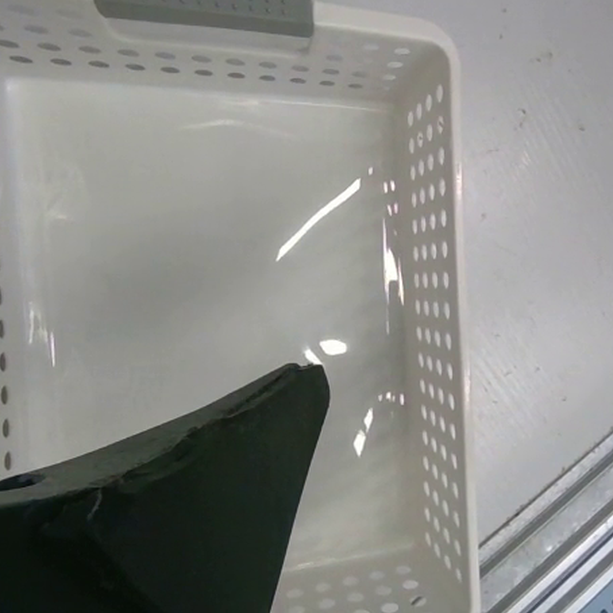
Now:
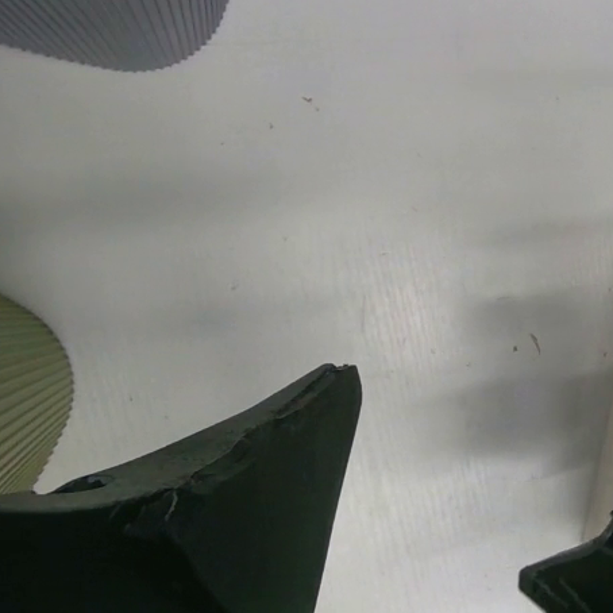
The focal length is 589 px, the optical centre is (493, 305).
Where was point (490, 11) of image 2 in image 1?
out of view
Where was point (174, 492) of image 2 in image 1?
on the gripper
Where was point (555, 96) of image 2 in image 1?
out of view
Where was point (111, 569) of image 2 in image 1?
on the gripper
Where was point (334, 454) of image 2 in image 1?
on the gripper
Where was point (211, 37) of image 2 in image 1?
out of view
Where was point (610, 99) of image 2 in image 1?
out of view
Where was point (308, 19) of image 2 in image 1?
out of view
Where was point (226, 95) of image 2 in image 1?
out of view
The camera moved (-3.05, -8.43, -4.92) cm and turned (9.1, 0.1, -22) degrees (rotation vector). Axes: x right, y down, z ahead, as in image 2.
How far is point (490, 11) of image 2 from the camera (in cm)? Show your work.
In image 1: out of view, so can't triangulate
Estimated depth ~ 39.5 cm
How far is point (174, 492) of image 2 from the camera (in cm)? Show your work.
In image 1: it moves with the camera, so can't triangulate
Estimated depth ~ 7.0 cm
